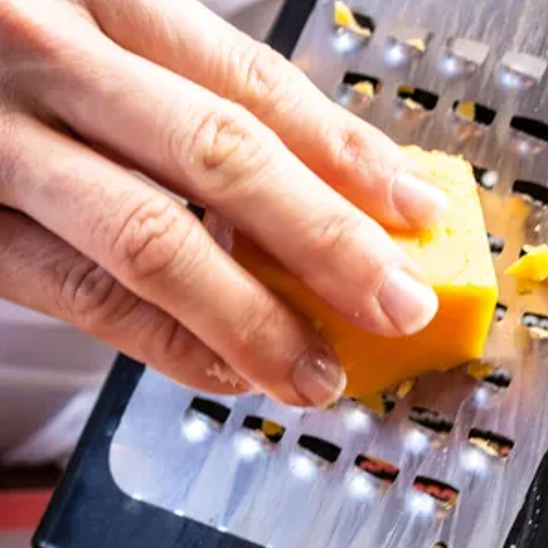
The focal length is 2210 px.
How wide does the hand have to open to take the block of cheddar cheese at (438, 265)?
Answer:
4.2 centimeters, roughly.
Quick one: depth of the block of cheddar cheese at (438, 265)?
Answer:
48.1 centimeters, roughly.
